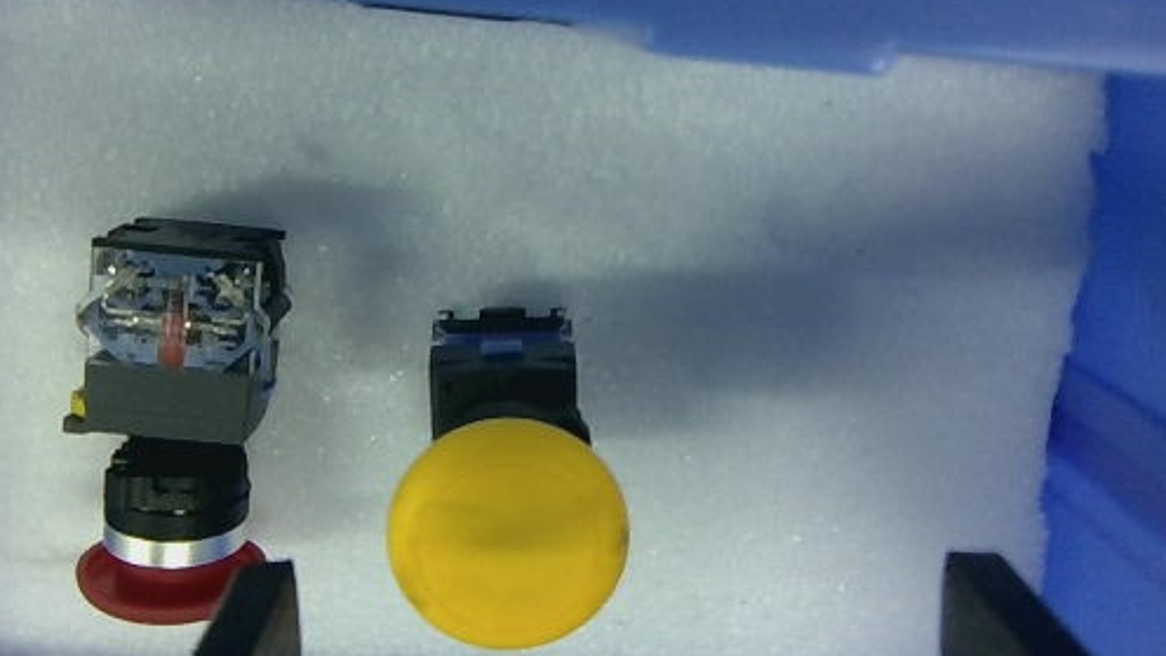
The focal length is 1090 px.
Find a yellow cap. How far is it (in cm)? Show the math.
Location: (508, 516)
Edge pixels: (389, 533), (626, 533)
Span in pixels = 626 - 389 = 237 px
True span ≈ 3.9 cm
Distance = focal length · true span / span in pixels = 1090 · 3.9 / 237 = 17.9 cm
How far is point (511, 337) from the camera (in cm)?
22.8
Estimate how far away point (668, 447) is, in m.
0.253
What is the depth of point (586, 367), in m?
0.249
